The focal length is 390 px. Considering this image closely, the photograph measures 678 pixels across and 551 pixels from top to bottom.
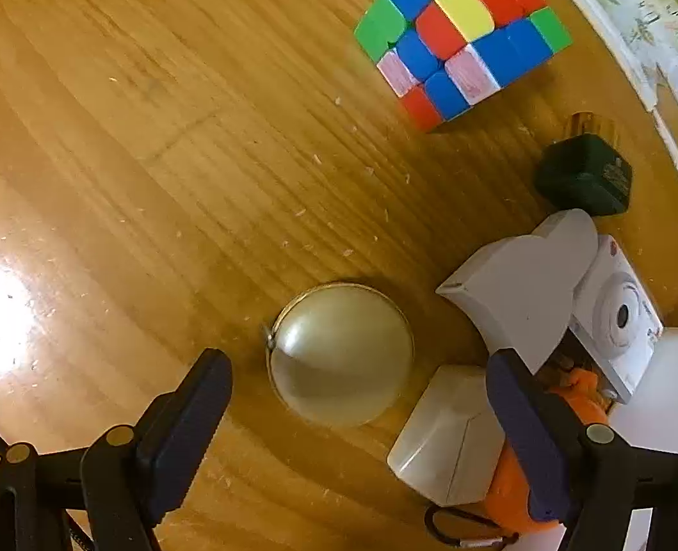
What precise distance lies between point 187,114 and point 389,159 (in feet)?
0.269

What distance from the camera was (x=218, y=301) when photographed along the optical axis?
14.0 cm

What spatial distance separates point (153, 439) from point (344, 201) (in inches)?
4.27

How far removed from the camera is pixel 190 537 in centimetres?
14.1

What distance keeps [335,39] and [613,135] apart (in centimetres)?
13.9

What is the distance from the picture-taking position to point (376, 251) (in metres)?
0.154

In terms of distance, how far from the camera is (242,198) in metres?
0.140

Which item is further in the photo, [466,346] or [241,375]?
[466,346]

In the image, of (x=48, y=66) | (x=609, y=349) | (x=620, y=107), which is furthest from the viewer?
(x=620, y=107)

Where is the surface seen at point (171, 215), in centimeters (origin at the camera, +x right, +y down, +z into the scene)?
(-6.1, -2.1, 13.4)

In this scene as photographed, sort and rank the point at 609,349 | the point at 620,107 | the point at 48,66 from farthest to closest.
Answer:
the point at 620,107 → the point at 609,349 → the point at 48,66

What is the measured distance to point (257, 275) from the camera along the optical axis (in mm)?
143

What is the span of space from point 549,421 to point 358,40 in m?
0.156

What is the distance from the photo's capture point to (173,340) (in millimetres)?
137

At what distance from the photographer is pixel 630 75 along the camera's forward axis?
196mm

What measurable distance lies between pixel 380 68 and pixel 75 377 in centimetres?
17.6

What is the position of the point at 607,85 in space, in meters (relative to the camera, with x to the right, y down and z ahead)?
(0.174, -0.121, 0.190)

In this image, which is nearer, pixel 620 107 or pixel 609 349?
pixel 609 349

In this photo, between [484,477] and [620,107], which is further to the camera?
[620,107]

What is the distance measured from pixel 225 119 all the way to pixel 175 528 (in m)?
0.175

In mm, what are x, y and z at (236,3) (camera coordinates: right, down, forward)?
(-45, -113, 133)

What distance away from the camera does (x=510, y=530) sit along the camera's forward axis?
5.97 inches

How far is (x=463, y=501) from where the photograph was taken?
5.69 inches
